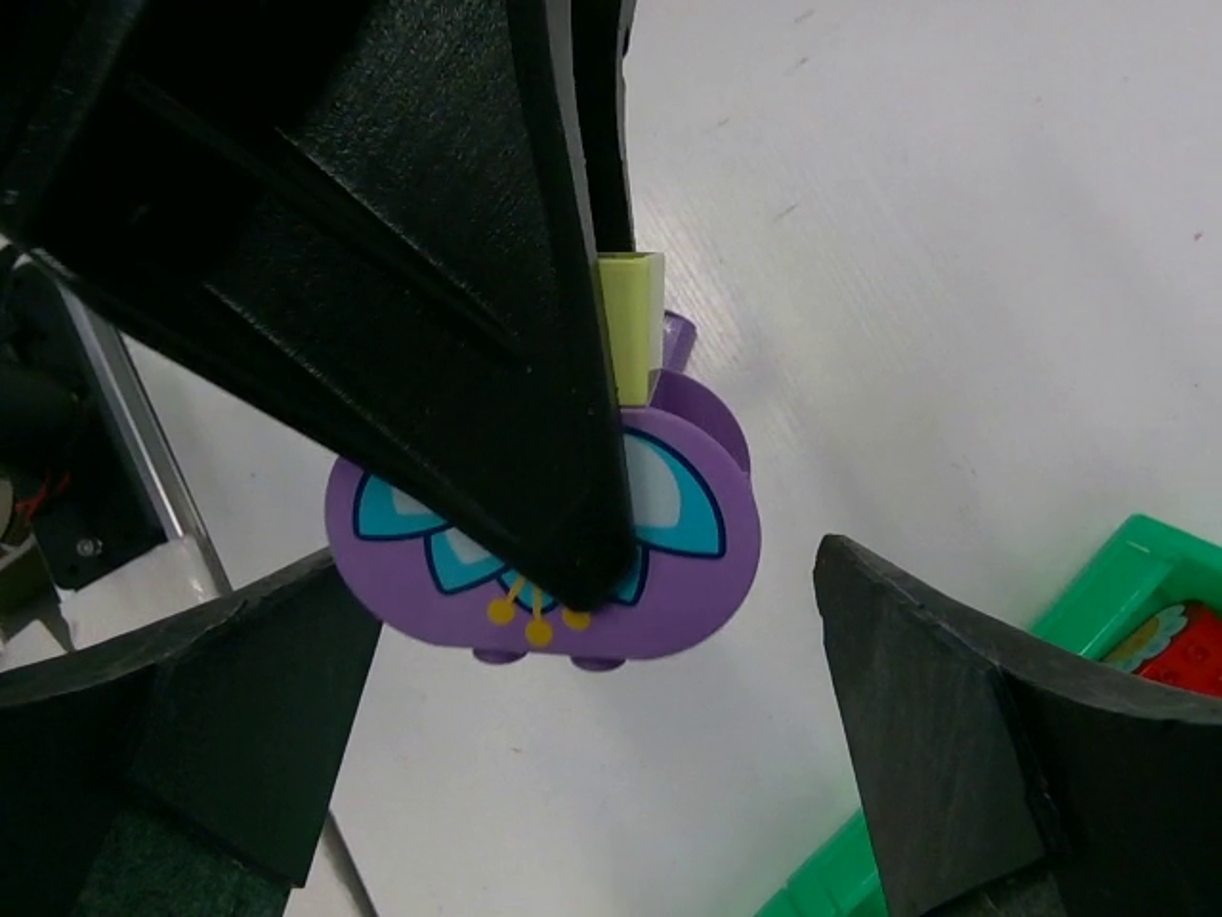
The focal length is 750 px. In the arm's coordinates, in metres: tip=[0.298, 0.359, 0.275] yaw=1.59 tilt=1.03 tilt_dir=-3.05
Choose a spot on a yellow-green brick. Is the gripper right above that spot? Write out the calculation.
Yellow-green brick: at (631, 316)
Where the gripper would land: (599, 548)
Offset right in the image ~ 0.015 m
Offset up in the image ~ 0.029 m
Image right, in the arm's axes = (cos(yaw), sin(yaw)) = (cos(1.59), sin(1.59)) = (-0.019, 1.000)
Image up, in the arm's axes = (-sin(yaw), cos(yaw)) = (-1.000, -0.019)
Move = offset right * image right + offset up * image up = 0.015 * (-0.019, 1.000) + 0.029 * (-1.000, -0.019) = (-0.029, 0.014) m
Goal = tip + move = (0.298, 0.359) + (-0.029, 0.014) = (0.269, 0.373) m
Length of the move = sqrt((-0.029)**2 + 0.014**2) = 0.032 m
Lined up (within 0.02 m)? 0.032 >= 0.02, so no
